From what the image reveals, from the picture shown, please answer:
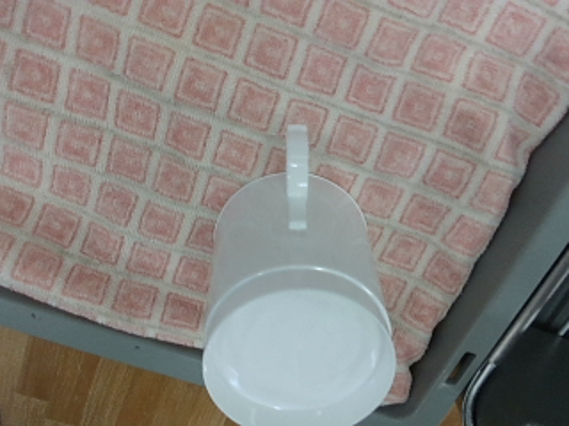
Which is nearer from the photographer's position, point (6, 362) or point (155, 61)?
point (155, 61)

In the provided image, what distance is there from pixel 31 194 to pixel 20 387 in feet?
0.802

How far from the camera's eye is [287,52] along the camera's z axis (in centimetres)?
21.8

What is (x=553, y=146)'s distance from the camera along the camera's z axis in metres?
0.230

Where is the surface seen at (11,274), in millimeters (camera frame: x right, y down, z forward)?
(-123, 27, 239)

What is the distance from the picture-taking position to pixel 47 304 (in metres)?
0.247

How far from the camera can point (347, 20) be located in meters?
0.212

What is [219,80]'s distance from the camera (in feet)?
0.723

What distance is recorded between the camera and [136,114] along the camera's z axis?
23.1 cm

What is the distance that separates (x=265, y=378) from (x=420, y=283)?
0.331 feet

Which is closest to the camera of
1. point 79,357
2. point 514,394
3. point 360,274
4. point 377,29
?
point 360,274

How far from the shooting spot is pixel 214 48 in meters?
0.220

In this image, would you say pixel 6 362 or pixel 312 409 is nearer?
pixel 312 409

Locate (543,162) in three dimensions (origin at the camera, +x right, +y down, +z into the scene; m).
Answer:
(0.106, -0.021, 0.233)

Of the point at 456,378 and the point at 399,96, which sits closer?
the point at 399,96

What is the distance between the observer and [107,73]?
0.740 ft

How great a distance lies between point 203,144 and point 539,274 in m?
0.154

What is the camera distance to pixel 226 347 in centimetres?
18.4

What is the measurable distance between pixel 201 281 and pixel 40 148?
9.3 centimetres

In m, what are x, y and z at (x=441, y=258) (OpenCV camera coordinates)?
(0.069, 0.022, 0.253)

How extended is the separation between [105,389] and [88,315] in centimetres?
20.7

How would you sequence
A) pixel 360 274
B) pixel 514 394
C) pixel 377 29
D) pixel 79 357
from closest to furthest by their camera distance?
pixel 360 274 → pixel 377 29 → pixel 514 394 → pixel 79 357
